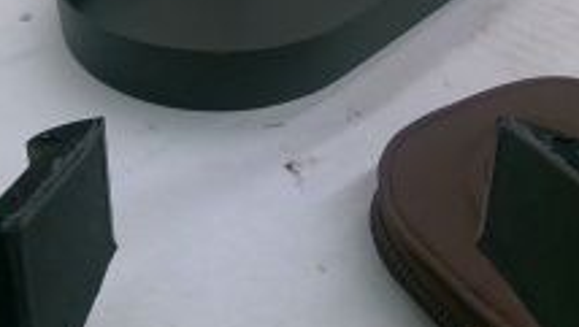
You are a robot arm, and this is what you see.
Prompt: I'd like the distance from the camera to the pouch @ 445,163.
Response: 7.5 inches

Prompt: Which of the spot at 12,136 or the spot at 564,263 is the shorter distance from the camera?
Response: the spot at 564,263

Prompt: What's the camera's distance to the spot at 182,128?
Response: 9.1 inches

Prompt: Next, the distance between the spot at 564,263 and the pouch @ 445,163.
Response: 4.1 inches

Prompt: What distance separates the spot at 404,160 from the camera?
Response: 7.5 inches

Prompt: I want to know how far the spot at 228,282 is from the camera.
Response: 7.3 inches

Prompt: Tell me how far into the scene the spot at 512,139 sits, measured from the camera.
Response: 4.0 inches

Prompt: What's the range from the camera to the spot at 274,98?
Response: 9.5 inches

